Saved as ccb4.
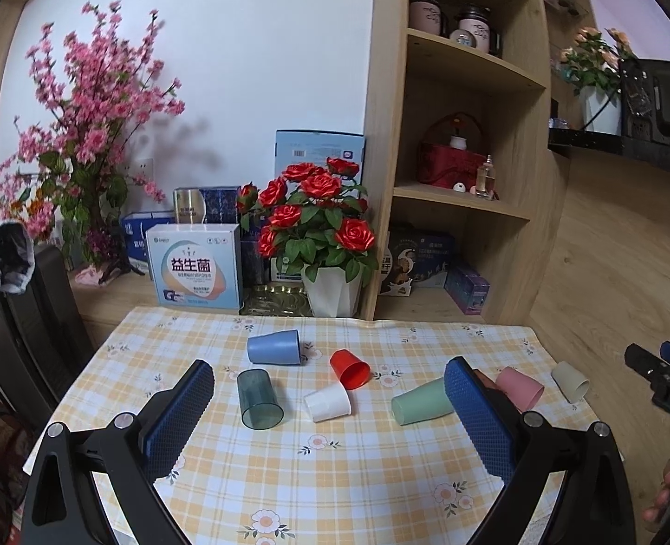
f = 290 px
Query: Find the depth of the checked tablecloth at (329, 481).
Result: Maybe 348 mm.
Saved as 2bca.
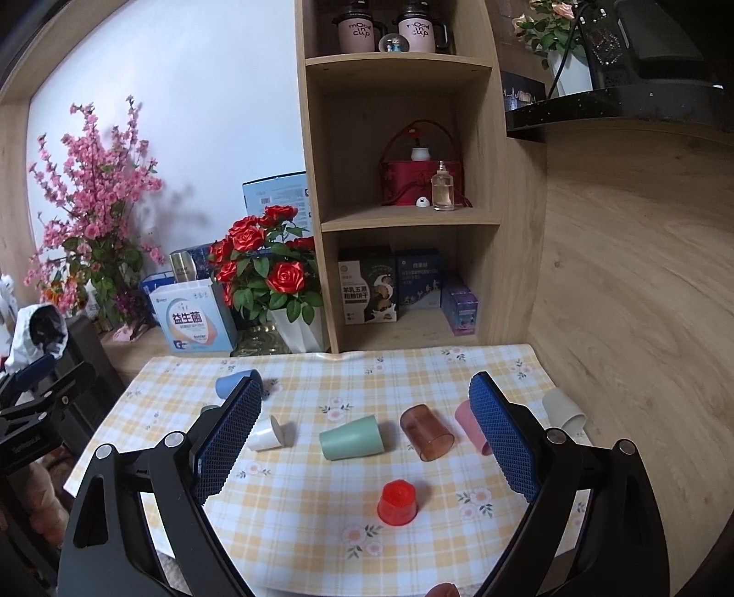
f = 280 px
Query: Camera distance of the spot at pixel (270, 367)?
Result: Roughly 740 mm from the viewpoint.
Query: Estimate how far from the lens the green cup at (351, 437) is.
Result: 454 mm or so.
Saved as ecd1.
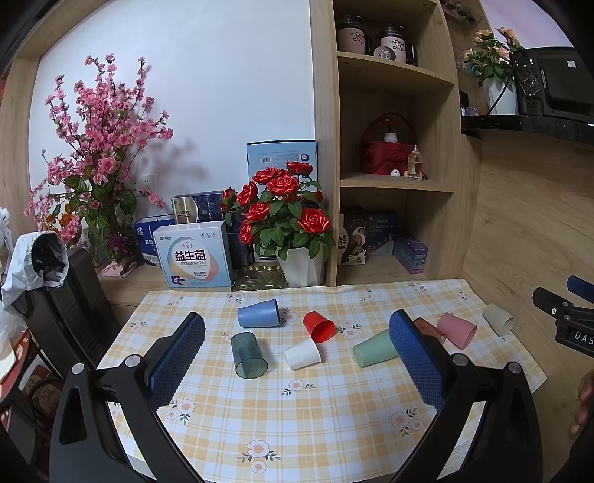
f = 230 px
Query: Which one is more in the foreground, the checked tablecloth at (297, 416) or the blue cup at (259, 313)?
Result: The checked tablecloth is in front.
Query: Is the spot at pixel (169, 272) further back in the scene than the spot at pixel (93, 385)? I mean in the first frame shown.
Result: yes
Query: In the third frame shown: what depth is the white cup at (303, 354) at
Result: Looks like 447 mm.
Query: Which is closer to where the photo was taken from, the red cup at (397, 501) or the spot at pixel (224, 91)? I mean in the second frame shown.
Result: The red cup at (397, 501) is in front.
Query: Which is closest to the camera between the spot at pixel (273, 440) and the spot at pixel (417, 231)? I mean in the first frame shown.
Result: The spot at pixel (273, 440) is closest.
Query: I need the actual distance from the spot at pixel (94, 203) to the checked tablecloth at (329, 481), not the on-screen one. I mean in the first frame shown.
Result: Roughly 1147 mm in a straight line.
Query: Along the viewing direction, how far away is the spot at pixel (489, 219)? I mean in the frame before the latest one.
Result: Maybe 589 mm.
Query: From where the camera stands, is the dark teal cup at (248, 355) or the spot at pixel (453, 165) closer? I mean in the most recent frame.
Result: The dark teal cup at (248, 355) is in front.
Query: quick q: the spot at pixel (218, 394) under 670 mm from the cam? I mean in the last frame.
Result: yes
